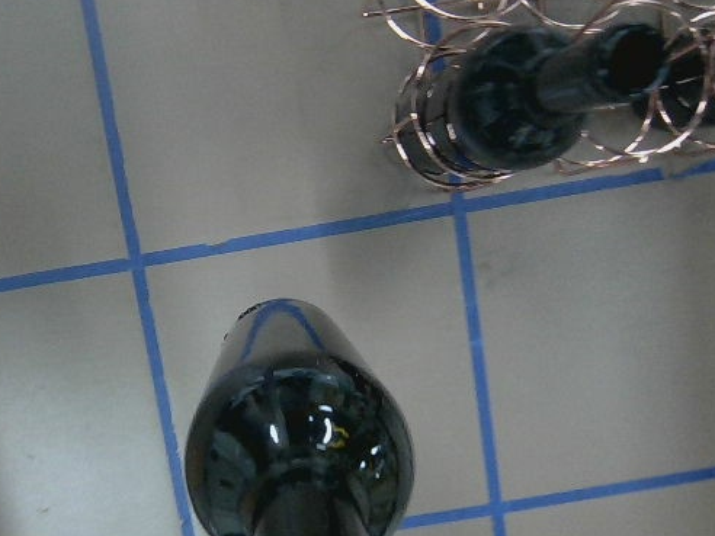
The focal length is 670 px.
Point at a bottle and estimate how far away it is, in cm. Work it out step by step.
Location: (507, 108)
Opposite edges: (504, 31), (578, 137)
Apparent size = sqrt((578 - 504)^2 + (137 - 31)^2) = 129 px
Physical size ≈ 6.5 cm
Distance = focal length * physical size / apparent size = 670 * 6.5 / 129 = 33.8 cm
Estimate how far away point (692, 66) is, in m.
0.408
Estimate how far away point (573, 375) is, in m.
0.520
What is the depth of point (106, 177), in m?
0.496
